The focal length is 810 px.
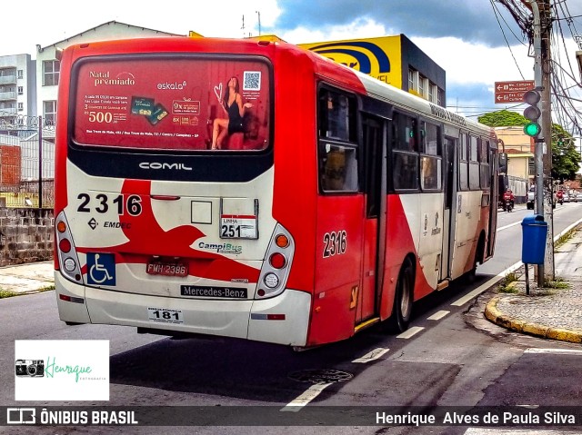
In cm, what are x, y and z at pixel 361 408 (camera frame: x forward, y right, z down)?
(677, 59, 159)

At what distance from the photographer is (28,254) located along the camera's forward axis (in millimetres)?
17734

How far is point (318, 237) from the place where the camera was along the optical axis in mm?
7293

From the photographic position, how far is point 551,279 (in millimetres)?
15422

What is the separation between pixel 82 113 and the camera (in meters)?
7.64

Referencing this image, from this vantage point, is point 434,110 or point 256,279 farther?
point 434,110

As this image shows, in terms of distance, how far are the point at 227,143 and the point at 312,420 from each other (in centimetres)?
251

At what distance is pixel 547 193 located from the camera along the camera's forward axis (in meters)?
15.1

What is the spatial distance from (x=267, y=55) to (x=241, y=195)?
4.10 ft

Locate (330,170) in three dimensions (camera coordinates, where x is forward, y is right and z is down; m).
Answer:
(7.64, 0.37, -0.45)

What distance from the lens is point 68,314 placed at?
7680 millimetres

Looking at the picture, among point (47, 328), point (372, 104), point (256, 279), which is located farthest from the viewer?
point (47, 328)

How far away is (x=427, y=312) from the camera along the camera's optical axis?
489 inches

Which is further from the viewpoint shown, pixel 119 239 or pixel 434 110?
pixel 434 110

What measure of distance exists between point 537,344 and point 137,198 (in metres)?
5.41

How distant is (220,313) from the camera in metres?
7.10

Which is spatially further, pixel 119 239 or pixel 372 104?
pixel 372 104

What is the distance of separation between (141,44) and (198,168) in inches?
51.8

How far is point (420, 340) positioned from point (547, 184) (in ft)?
20.7

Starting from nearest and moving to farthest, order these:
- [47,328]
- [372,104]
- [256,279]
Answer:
[256,279] < [372,104] < [47,328]

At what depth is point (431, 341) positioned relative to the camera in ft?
32.7

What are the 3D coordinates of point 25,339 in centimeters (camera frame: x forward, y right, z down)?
(960, -314, 144)

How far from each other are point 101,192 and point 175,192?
0.75 meters
